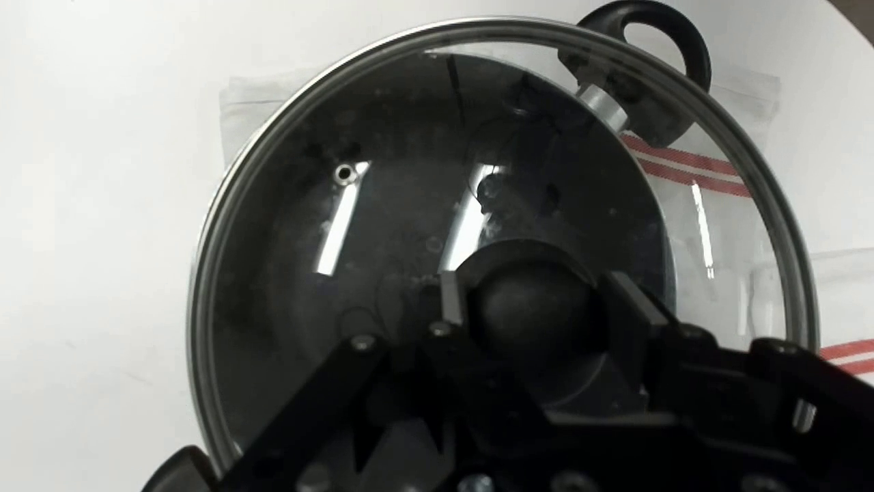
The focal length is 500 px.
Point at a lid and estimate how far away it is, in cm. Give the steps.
Location: (447, 149)
Edges: (193, 274), (760, 156)
Size in pixels = sqrt((760 - 193)^2 + (274 - 156)^2) = 579 px
Physical size: about 24.1 cm
Depth = focal length * physical size / size in pixels = 500 * 24.1 / 579 = 20.8 cm
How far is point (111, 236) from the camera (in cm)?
35.0
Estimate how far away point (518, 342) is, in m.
0.156
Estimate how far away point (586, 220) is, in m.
0.226
